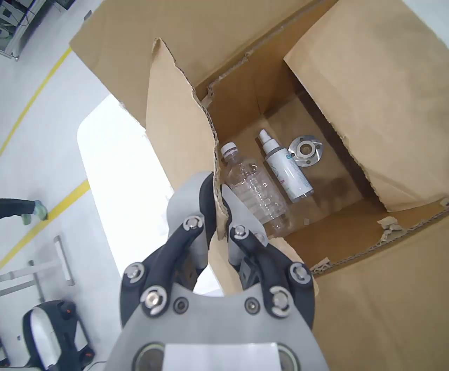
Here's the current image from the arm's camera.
> Tell me which of the spray bottle and the box sits nearer to the lens.
The box
> open gripper how much for the spray bottle? In cm, please.
Around 3.9 centimeters
> Checking: how far is the box seen at (x=354, y=88) from the spray bottle seen at (x=286, y=170)? In cm, please.
Around 13.8 centimeters
> How long is the spray bottle please? In cm, please.
Around 14.4 centimeters
